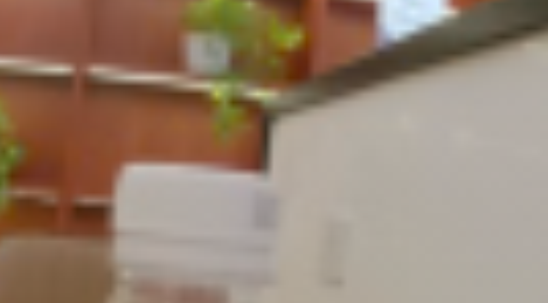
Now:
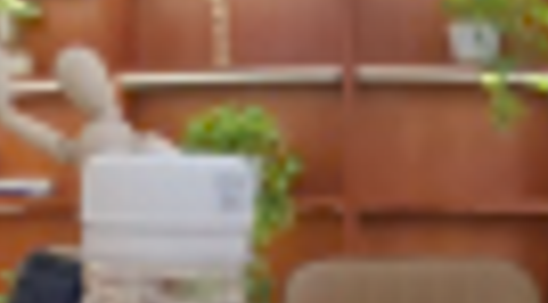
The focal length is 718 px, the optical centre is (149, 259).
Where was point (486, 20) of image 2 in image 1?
[222, 35]
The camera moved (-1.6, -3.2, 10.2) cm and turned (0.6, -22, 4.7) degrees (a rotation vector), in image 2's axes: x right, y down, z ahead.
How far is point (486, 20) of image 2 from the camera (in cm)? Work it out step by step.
In image 1: (222, 35)
Lens distortion: too large to triangulate
Depth ≈ 191.1 cm
